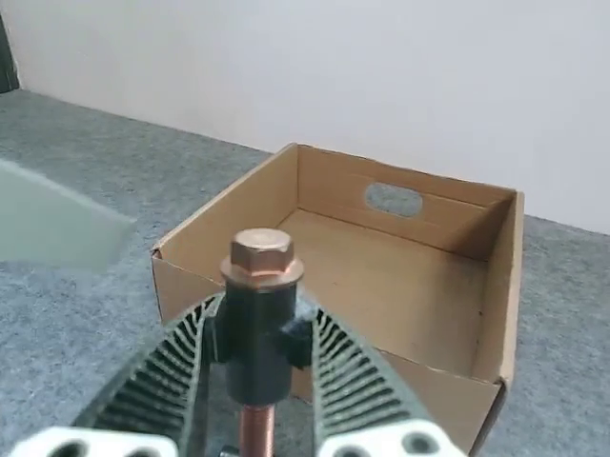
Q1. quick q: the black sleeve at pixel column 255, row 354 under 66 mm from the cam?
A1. no

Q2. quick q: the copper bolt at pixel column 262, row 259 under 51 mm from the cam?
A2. no

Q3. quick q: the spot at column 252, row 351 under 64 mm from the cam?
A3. no

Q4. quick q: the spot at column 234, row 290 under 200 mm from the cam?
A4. yes

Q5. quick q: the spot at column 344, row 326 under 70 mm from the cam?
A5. no

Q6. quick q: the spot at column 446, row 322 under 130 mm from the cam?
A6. no

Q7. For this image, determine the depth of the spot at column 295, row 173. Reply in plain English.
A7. Close to 388 mm.

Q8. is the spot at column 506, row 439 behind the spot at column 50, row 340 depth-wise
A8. no

